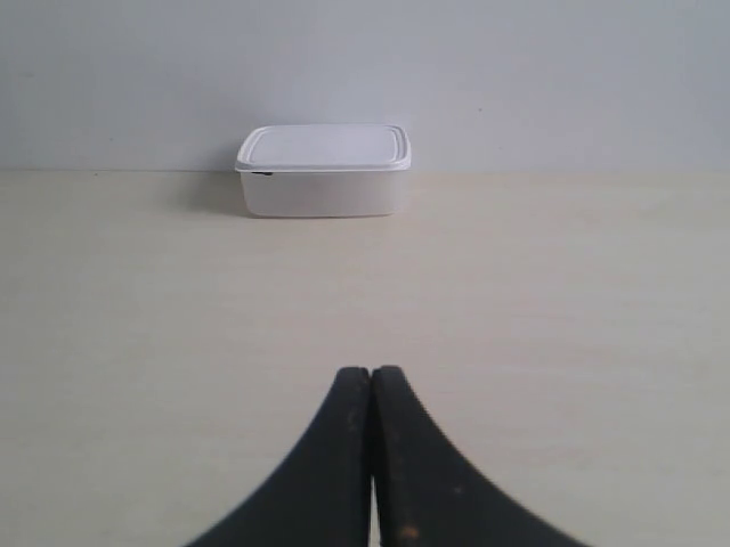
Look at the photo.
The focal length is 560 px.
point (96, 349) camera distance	0.42 m
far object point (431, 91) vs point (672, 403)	Point (431, 91)
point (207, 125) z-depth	0.67 m
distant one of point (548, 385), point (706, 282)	Point (706, 282)
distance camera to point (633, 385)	0.38 m
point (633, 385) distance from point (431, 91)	0.39 m
